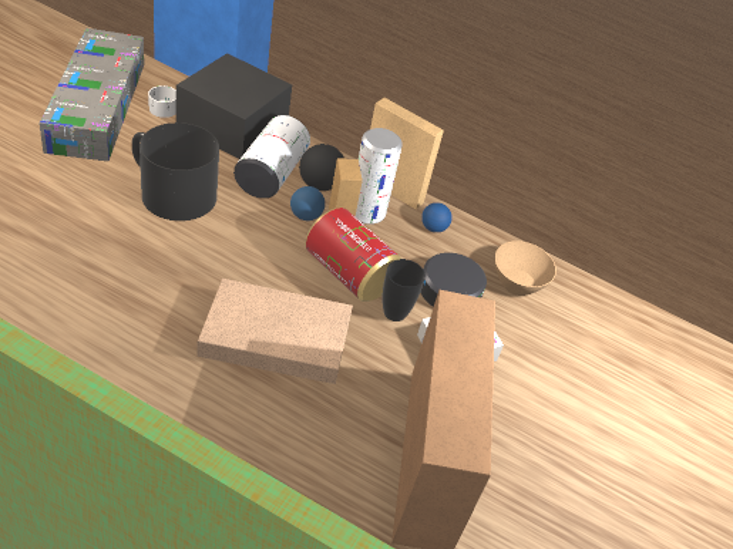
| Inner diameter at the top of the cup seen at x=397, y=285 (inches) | 1.8 |
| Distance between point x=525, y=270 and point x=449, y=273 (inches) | 5.3 |
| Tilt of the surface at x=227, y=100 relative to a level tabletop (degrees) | 1 |
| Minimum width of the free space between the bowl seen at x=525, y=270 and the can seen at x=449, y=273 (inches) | 0.7 |
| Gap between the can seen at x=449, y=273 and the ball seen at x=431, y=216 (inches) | 2.2 |
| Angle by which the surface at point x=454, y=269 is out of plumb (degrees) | 90 |
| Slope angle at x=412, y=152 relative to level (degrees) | 90 |
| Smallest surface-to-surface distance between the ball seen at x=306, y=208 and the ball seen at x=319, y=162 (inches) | 0.6 |
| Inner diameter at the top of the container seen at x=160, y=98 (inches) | 1.5 |
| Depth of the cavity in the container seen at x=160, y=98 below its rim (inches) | 1.0 |
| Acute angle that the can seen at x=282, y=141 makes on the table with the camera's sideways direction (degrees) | 71 |
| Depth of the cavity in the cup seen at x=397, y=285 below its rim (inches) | 2.8 |
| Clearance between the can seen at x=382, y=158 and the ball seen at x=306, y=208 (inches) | 1.5 |
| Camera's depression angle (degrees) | 46 |
